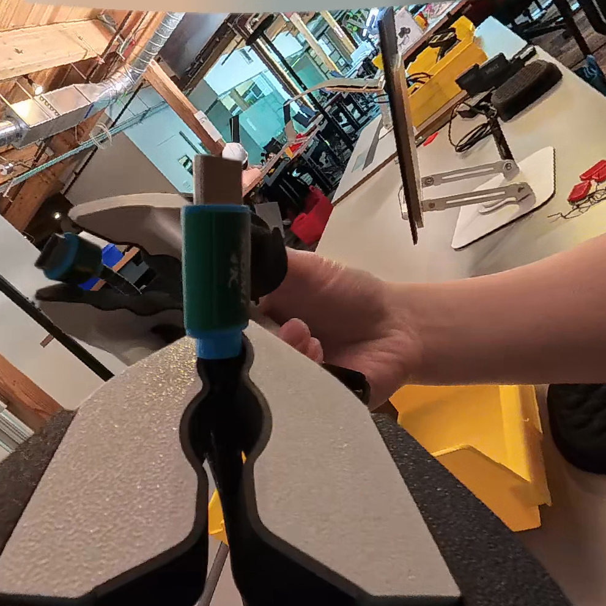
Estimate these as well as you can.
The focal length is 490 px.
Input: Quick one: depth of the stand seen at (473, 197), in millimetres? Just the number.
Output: 892
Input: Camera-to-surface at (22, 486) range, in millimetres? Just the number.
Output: 69
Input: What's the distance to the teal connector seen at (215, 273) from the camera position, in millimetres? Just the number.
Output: 104
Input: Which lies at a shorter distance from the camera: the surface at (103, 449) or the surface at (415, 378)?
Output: surface at (103, 449)
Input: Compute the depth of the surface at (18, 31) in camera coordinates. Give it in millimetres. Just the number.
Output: 4756
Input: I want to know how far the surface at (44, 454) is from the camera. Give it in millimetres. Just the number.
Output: 76
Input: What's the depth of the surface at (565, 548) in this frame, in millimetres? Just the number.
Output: 338
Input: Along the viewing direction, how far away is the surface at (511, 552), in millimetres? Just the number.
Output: 71
